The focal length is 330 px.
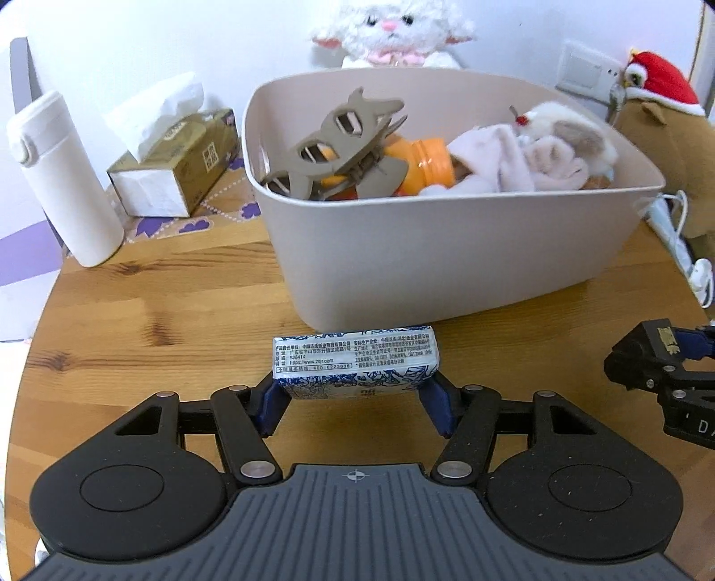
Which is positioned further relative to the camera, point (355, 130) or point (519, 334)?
point (519, 334)

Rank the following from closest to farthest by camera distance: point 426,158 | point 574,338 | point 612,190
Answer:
point 612,190
point 426,158
point 574,338

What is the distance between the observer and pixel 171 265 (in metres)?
0.264

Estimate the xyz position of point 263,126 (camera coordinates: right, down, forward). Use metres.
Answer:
(-0.069, -0.128, 0.224)

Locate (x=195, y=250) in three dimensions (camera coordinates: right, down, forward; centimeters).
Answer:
(-14.3, -4.0, 27.4)

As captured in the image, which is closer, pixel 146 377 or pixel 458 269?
pixel 458 269

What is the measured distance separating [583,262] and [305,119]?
25.2 cm

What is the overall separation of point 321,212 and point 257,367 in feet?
0.411

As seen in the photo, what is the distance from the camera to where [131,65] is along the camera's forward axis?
282 mm

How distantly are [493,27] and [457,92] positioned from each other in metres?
0.183

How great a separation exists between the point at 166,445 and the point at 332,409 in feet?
0.434

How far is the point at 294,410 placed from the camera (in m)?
0.187

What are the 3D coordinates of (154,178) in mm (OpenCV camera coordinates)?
(-190, -111, 262)

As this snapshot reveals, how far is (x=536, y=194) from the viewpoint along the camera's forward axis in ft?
0.404

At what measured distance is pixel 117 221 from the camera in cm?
27.8

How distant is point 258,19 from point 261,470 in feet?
1.430

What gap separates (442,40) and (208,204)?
0.961ft

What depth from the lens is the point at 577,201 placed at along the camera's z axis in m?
0.132

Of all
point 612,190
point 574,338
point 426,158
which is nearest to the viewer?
point 612,190

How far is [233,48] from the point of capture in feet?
1.008

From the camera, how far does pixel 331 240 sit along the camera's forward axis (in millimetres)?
132

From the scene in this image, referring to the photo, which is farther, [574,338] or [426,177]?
[574,338]

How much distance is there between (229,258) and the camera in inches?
10.46
